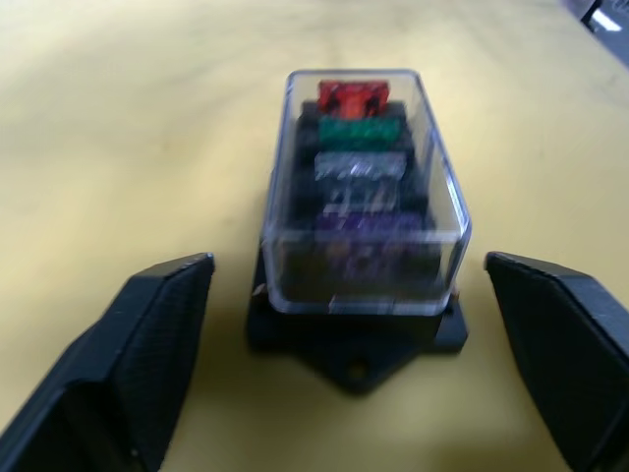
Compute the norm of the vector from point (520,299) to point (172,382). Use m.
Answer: 0.074 metres
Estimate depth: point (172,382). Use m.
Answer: 0.073 metres
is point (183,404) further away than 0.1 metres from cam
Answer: no
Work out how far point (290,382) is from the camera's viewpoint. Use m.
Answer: 0.087 metres
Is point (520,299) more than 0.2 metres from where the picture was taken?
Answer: no
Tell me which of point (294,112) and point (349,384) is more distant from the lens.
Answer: point (294,112)
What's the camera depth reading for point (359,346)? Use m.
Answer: 0.089 metres
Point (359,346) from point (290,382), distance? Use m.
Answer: 0.017 metres
